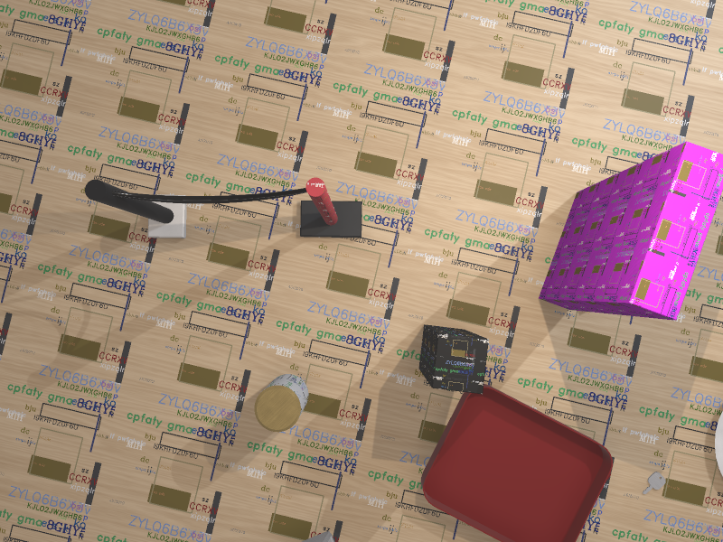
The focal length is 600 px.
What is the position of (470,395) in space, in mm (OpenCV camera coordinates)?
(175, 199, 962)

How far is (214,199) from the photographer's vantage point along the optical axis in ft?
2.485

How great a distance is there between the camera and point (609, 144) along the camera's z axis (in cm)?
97.6

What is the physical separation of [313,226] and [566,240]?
0.398 meters

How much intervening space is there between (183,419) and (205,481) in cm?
10.5

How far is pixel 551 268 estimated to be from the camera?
0.955m

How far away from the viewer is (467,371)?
773 mm

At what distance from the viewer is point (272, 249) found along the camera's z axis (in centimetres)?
97.5

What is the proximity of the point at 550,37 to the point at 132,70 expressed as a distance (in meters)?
0.689

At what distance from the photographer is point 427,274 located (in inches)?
38.24

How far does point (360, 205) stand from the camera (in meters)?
0.961

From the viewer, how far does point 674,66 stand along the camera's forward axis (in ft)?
3.211

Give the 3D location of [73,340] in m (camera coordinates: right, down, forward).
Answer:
(-0.467, 0.112, 0.973)

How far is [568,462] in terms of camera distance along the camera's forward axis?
0.957 meters

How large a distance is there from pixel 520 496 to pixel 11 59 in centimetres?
109.2

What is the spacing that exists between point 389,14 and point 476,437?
2.305 feet

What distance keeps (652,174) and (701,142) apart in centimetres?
36.4

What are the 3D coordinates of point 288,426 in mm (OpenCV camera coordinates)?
(-103, 220, 845)

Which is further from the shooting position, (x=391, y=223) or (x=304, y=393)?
(x=391, y=223)
